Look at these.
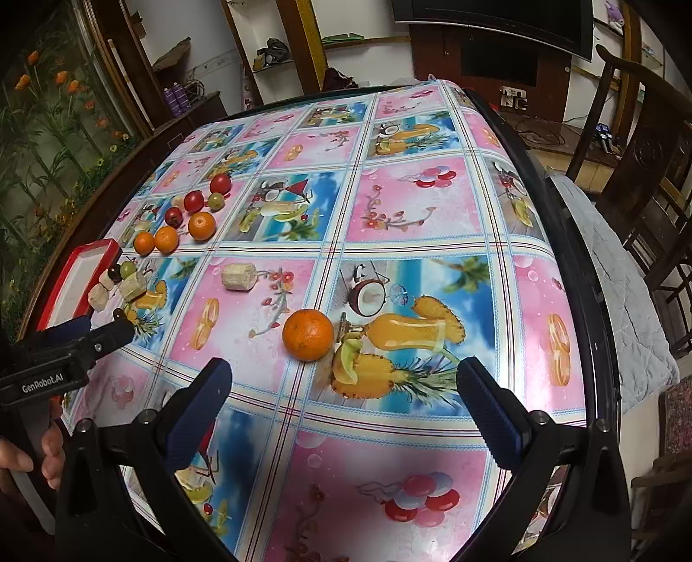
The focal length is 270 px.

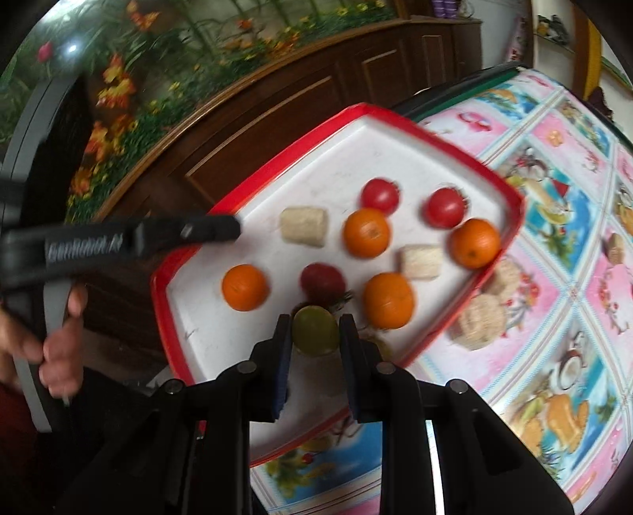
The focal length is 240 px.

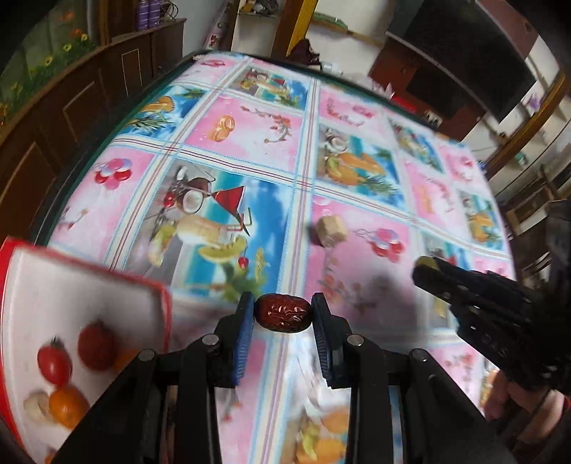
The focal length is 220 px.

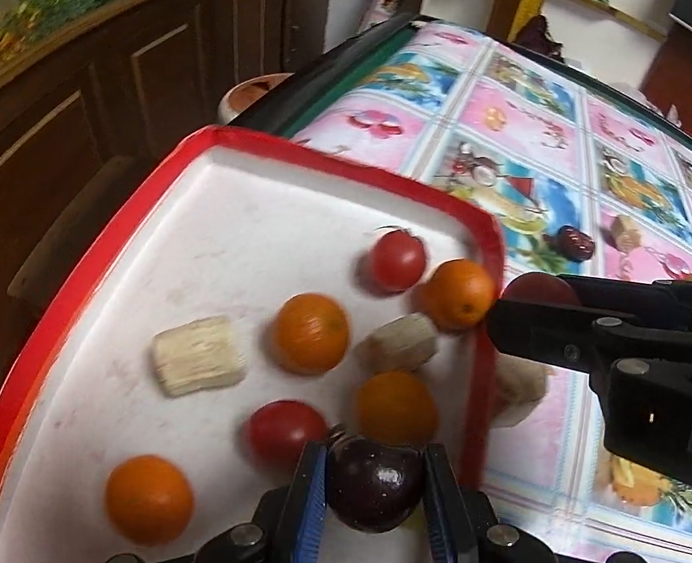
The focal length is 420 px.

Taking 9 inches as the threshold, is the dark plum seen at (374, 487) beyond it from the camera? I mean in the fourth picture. No
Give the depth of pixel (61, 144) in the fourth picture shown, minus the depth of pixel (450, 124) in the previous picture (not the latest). -18 inches
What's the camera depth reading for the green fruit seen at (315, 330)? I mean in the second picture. 4 inches
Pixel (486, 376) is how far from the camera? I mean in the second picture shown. 5 inches
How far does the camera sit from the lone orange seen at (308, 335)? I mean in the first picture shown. 6 inches
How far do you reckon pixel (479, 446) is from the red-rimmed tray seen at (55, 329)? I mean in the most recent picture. 8 inches
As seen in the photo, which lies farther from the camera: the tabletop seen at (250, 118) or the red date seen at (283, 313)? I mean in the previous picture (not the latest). The tabletop
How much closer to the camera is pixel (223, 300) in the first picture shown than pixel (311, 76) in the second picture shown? 19 inches
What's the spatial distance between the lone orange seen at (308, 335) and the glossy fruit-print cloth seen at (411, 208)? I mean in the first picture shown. 6 inches
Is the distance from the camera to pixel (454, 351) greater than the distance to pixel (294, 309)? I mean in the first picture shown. No
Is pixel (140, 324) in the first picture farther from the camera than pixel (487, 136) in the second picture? Yes
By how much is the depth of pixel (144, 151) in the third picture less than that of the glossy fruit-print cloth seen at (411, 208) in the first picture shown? 2 inches
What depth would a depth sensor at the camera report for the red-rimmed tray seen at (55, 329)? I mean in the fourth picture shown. 6 inches
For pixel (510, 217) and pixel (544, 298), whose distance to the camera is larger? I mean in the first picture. Pixel (510, 217)
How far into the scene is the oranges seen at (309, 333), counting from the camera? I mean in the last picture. 7 inches
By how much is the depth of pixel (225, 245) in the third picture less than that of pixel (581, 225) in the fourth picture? 5 inches
